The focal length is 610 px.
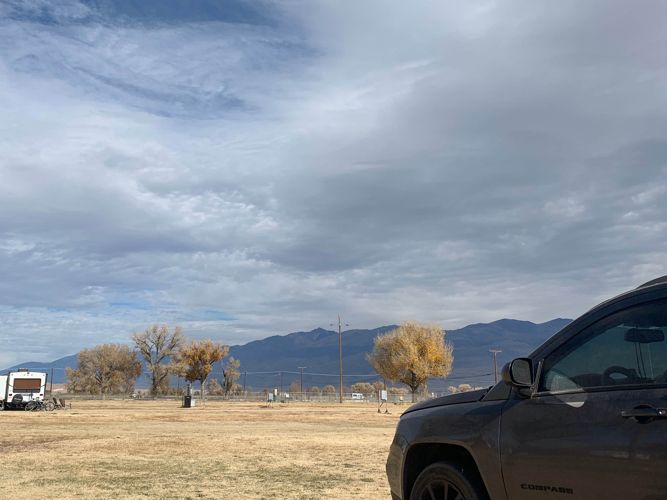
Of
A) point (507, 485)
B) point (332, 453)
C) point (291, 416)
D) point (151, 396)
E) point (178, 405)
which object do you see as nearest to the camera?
point (507, 485)

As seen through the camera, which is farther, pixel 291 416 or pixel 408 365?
pixel 408 365

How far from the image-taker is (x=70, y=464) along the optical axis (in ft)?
38.6

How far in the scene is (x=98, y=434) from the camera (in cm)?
1935

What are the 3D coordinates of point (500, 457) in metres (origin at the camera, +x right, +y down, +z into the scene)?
(1.13, 1.41, 4.15)

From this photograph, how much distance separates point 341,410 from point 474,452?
43.1m

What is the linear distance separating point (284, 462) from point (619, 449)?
376 inches

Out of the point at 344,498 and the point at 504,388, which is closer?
the point at 504,388

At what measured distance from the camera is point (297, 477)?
10074 millimetres

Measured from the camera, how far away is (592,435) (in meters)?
3.61

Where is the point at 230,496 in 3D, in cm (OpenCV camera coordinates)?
(-138, 331, 819)

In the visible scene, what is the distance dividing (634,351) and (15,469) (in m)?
11.2

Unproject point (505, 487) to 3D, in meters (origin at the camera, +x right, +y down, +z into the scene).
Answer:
(1.15, 1.60, 4.11)

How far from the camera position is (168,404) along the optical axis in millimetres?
60384

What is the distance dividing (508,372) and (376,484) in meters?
6.13

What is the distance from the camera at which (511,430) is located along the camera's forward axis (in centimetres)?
413

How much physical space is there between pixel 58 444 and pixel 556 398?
15055 millimetres

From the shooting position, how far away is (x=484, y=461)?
14.0 feet

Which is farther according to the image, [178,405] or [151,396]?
[151,396]

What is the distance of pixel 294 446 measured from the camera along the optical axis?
1555cm

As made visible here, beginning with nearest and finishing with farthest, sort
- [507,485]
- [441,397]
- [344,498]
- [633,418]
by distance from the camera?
1. [633,418]
2. [507,485]
3. [441,397]
4. [344,498]

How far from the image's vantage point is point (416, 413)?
526 cm

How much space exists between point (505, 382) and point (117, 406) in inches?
2043
